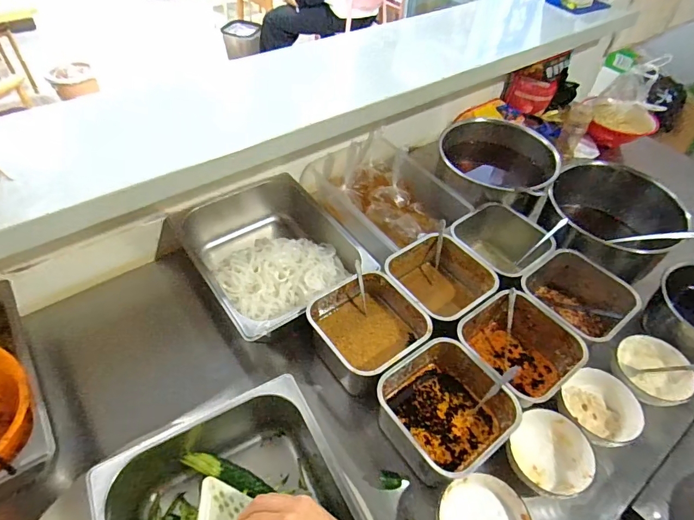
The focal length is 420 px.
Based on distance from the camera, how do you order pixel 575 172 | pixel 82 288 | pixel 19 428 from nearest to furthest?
pixel 19 428 → pixel 82 288 → pixel 575 172

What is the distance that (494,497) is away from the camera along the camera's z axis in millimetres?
553

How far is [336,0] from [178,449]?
2.651 meters

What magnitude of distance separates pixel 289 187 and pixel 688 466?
2.740 ft

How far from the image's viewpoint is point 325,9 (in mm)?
2556

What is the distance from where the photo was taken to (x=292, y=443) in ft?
1.980

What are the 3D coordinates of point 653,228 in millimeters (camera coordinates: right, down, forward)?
(616, -63, 839)

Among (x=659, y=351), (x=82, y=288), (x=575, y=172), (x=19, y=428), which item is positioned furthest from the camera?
(x=575, y=172)

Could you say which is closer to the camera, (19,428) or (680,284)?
(19,428)

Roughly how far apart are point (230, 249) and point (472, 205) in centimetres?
50.8

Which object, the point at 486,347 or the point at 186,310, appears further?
the point at 186,310

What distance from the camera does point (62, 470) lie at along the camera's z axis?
24.28 inches

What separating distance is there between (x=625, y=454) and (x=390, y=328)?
0.411m

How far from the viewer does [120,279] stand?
822mm

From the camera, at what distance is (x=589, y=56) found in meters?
1.464

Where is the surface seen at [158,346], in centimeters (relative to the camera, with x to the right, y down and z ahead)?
(-34.8, 16.0, 77.4)

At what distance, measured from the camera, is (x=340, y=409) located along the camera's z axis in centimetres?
71.8

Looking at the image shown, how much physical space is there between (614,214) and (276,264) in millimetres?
730

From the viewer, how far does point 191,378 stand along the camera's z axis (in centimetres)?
73.5

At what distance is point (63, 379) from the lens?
2.348 feet

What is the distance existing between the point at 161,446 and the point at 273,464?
15.5cm

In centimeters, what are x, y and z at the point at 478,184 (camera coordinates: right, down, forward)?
(26.8, -15.5, 85.3)

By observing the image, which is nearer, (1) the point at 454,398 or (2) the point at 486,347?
(1) the point at 454,398
